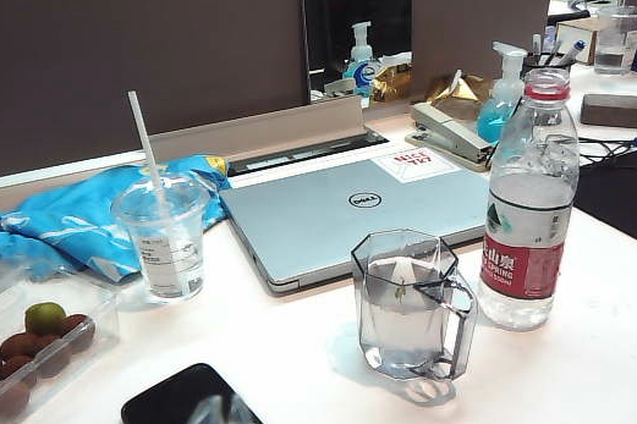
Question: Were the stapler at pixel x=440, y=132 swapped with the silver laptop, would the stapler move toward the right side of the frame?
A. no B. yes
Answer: A.

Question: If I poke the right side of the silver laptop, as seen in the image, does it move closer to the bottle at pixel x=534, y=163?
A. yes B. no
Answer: B.

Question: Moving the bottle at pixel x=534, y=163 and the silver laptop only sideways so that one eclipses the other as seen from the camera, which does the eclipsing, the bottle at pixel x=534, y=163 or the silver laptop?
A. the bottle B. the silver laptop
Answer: A.

